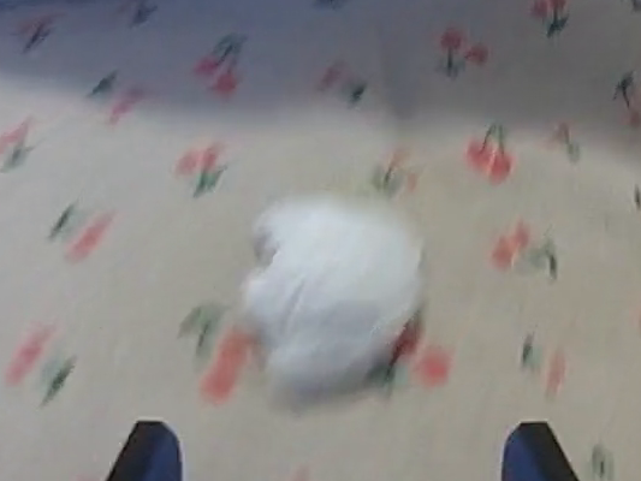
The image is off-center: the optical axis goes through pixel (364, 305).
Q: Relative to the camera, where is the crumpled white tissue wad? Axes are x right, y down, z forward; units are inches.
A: (0.0, 0.2, 5.8)
